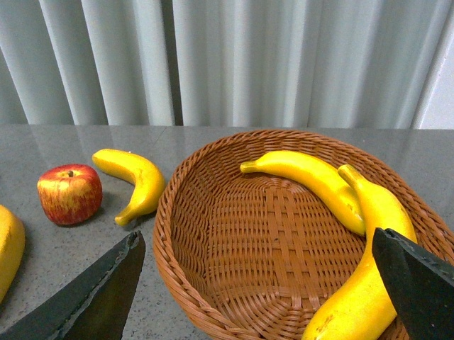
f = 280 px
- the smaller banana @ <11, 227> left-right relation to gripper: Left.
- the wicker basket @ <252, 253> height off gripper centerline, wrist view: Down 0.146m.
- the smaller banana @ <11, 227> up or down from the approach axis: Down.
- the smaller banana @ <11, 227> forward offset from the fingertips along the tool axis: 0.146m.
